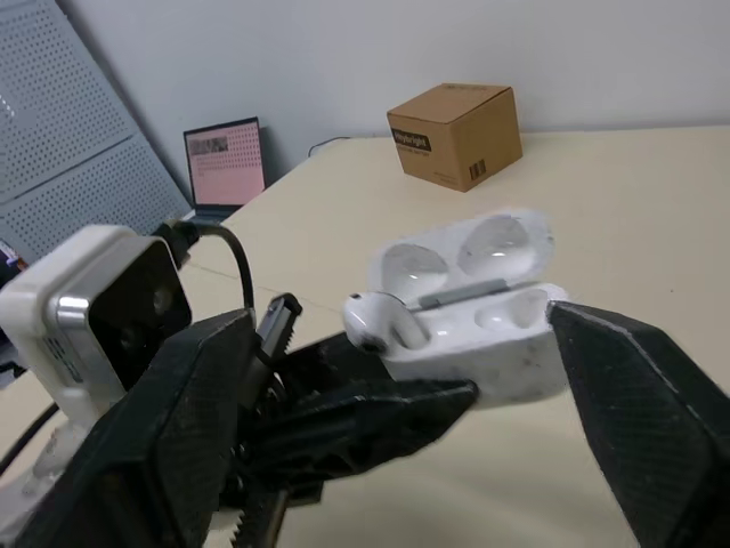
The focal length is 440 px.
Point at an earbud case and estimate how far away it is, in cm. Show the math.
Pixel: (464, 274)
Opposite edges: (456, 223), (489, 406)
Span in pixels = sqrt((489 - 456)^2 + (406 - 223)^2) = 186 px
True span: about 5.1 cm
Distance from the camera = focal length * true span / span in pixels = 440 * 5.1 / 186 = 12.1 cm
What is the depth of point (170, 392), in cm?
6.5
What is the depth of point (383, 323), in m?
0.116
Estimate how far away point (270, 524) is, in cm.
14.6
